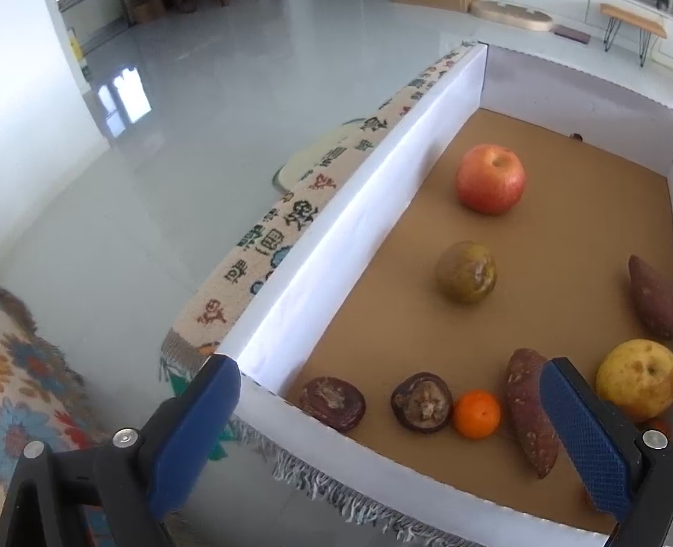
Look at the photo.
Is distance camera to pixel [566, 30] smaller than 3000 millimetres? Yes
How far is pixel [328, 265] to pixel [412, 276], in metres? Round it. 0.10
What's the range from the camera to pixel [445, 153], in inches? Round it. 16
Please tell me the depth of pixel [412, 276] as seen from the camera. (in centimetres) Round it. 31
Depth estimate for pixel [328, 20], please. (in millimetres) 2247
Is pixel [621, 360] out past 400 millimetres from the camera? No
